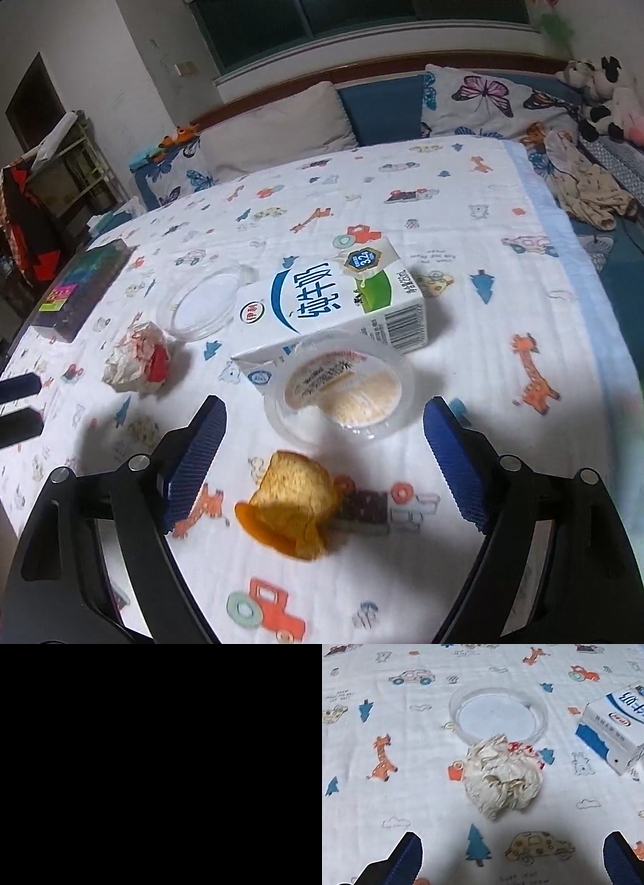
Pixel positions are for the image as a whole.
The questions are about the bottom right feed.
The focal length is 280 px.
<question>Do you know how wide the crumpled paper ball at (503, 774) is? Roughly is fine.</question>
<answer>0.06 m</answer>
<question>Tell me the distance from the viewpoint to the crumpled paper ball at (503, 774). Roughly is fine.</question>
<answer>0.18 m</answer>
